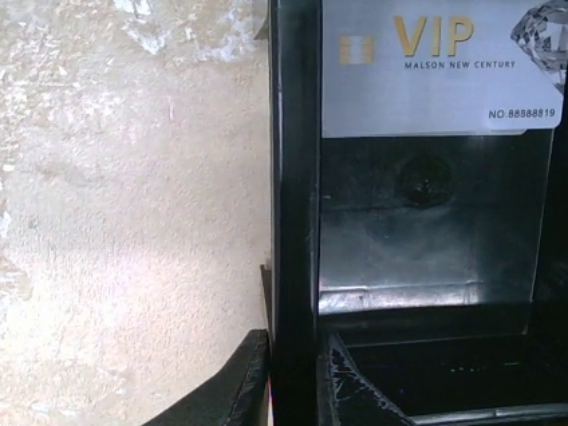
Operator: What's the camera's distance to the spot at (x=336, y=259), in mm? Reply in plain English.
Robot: Around 189 millimetres.
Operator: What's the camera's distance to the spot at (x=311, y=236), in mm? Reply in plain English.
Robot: Around 111 millimetres.
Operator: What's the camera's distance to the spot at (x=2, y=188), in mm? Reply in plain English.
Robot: Around 179 millimetres.
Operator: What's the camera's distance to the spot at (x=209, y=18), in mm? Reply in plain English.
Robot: Around 173 millimetres.
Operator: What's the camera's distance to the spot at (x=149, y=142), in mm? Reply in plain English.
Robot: Around 181 millimetres.
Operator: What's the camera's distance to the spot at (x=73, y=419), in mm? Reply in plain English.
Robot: Around 202 millimetres.
